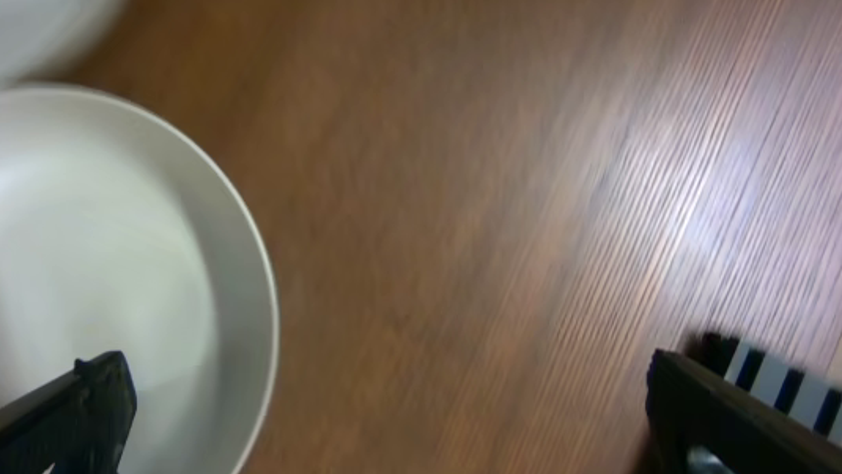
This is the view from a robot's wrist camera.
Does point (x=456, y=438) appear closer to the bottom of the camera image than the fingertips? yes
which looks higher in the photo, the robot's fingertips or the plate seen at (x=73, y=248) the plate seen at (x=73, y=248)
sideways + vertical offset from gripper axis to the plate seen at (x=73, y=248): 15 centimeters to the left, 6 centimeters down
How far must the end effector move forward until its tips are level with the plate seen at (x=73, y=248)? 14 centimeters
